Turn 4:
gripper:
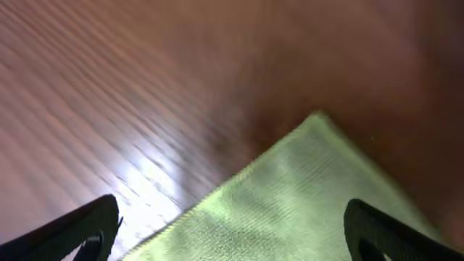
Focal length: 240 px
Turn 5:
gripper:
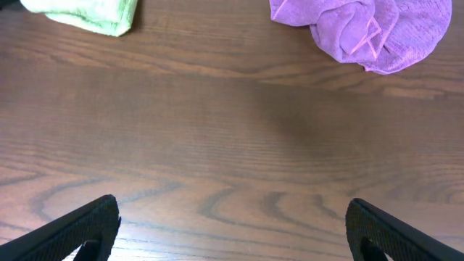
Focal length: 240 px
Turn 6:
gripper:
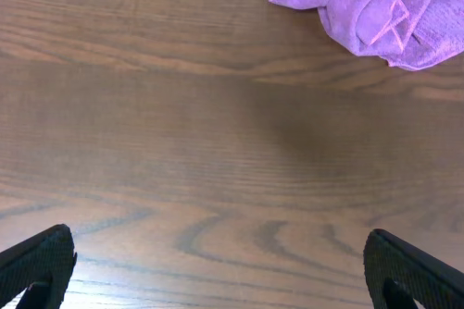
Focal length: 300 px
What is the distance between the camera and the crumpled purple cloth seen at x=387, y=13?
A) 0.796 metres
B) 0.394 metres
B
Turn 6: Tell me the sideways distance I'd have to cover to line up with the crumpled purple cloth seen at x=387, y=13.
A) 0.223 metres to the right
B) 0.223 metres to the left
A
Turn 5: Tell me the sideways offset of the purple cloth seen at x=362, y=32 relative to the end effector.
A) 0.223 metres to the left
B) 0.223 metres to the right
B
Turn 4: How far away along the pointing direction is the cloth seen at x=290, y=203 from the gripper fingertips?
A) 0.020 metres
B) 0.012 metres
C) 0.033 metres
C
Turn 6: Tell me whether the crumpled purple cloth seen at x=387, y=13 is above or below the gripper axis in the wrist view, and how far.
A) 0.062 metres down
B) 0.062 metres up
B
